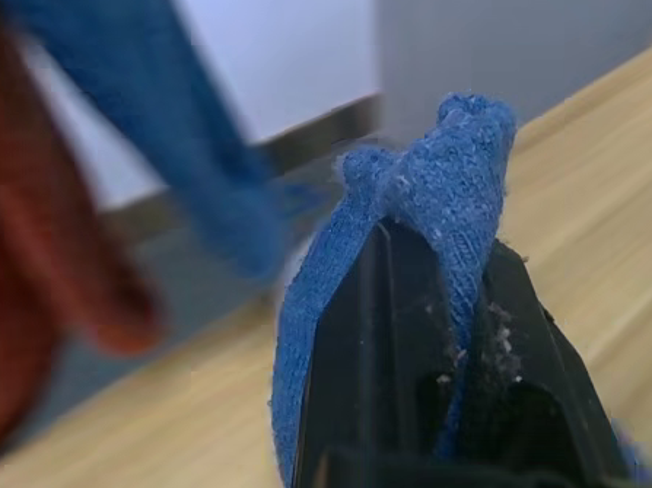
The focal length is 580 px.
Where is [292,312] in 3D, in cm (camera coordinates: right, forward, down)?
(-0.6, 11.0, 1.3)

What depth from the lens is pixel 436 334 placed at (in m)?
0.063

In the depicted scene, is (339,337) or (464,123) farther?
(464,123)

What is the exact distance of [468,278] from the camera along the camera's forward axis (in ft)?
0.236

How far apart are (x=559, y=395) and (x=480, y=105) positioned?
0.056m

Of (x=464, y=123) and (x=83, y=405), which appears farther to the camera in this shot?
(x=83, y=405)

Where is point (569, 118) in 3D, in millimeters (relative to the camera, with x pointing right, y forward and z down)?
(134, 300, -69)

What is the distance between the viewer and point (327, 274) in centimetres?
10.5

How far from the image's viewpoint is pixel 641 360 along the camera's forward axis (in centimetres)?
21.2

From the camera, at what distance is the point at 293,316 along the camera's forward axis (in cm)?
10.8

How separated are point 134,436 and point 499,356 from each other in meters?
0.187

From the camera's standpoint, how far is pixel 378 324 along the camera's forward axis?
0.214 ft

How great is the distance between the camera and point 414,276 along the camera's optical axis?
2.70 inches

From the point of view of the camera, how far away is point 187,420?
218 mm

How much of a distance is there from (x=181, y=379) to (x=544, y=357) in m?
0.188

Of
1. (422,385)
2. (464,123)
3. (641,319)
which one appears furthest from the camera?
(641,319)

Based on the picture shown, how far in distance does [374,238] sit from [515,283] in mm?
19

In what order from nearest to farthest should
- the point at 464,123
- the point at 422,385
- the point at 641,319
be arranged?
the point at 422,385 → the point at 464,123 → the point at 641,319

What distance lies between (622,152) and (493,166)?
23.5 cm

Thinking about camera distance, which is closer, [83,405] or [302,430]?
[302,430]

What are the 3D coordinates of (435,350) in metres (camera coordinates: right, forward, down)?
(0.012, 0.061, 0.011)

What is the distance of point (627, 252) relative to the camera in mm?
242
